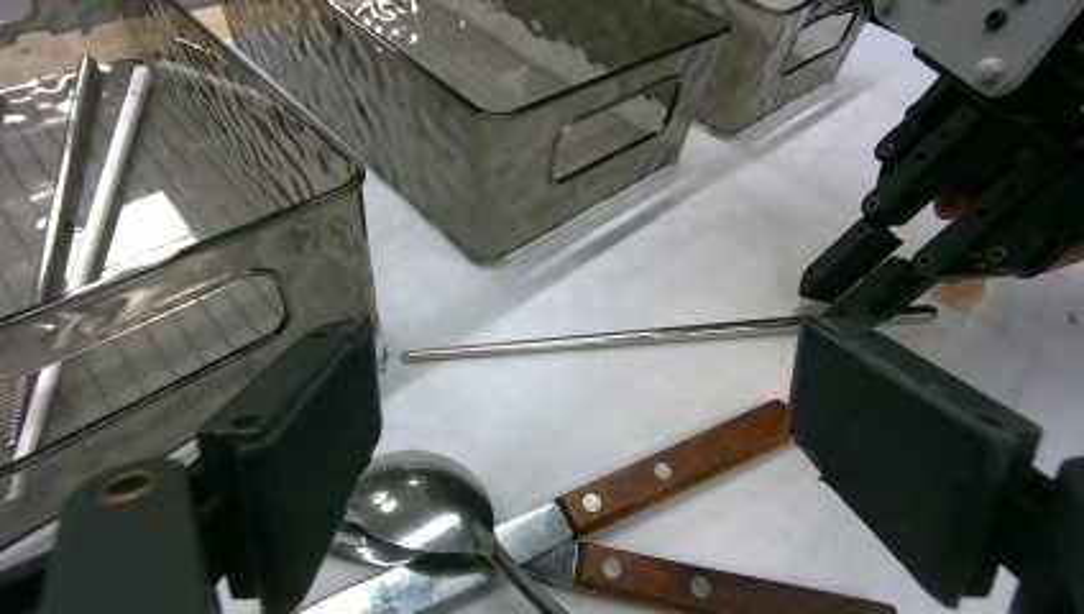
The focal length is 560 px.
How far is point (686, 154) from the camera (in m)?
0.325
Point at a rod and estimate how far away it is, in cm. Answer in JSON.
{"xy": [653, 338], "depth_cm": 23.2}
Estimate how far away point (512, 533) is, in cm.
17.0
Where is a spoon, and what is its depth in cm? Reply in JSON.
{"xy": [420, 505], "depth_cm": 16.7}
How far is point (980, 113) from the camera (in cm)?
19.1
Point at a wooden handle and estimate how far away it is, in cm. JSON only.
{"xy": [747, 436], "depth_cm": 19.7}
